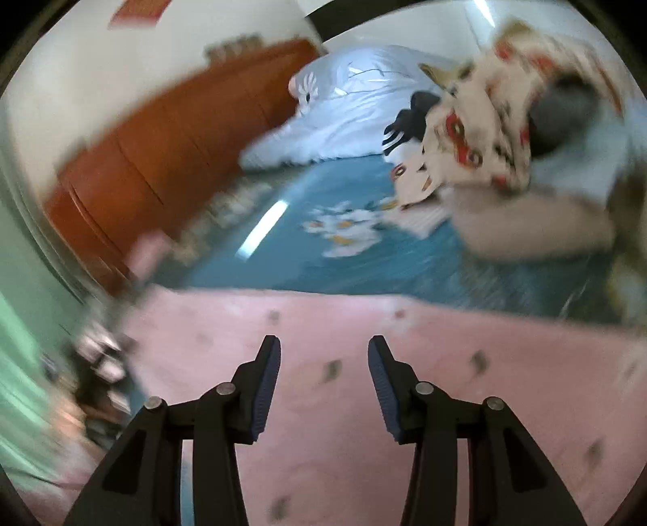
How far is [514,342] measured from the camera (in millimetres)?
116

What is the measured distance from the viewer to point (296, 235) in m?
0.411

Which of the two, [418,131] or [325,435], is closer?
[325,435]

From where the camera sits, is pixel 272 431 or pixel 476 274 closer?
pixel 272 431

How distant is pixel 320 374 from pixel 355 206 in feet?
0.952

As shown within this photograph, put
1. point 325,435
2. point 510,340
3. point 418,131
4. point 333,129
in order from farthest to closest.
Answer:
1. point 333,129
2. point 418,131
3. point 325,435
4. point 510,340

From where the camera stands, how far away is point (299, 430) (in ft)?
0.506

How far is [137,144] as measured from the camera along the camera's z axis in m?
0.678

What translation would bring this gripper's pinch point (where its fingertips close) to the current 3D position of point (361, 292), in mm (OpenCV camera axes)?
(39, -22, 128)

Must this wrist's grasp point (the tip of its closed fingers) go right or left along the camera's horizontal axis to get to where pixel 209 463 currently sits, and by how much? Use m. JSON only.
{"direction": "left", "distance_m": 0.030}

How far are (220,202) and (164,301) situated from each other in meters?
0.527

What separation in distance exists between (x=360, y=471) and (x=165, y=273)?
0.700 meters

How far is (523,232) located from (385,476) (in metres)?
0.222

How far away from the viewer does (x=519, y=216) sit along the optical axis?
174 millimetres

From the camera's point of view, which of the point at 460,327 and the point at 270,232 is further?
the point at 270,232

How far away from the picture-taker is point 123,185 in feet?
2.243

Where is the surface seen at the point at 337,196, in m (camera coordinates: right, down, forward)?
(0.028, -0.154, 0.447)

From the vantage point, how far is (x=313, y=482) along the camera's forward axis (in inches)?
4.86

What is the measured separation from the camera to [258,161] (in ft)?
2.715

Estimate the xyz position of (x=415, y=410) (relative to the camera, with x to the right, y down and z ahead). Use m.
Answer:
(0.031, 0.044, 0.070)

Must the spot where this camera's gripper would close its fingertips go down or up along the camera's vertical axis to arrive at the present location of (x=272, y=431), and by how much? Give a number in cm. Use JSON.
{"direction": "down", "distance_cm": 8.0}

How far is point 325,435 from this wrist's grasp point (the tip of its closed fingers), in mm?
72

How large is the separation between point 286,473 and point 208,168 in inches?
43.11

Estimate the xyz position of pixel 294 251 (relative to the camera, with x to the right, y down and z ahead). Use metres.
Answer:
(-0.044, -0.041, 0.379)

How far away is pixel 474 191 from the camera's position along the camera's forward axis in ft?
0.769

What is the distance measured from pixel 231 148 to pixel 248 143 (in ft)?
0.306

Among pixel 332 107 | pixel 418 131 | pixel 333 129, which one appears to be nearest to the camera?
pixel 418 131
